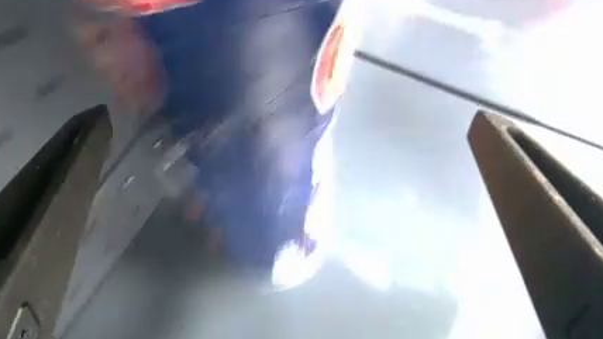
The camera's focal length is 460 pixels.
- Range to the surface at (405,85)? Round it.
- 12 inches.
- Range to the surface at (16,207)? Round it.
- 3 inches.
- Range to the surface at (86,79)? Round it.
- 6 inches.
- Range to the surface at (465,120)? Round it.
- 11 inches.
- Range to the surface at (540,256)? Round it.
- 4 inches.
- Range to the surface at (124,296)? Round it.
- 9 inches.
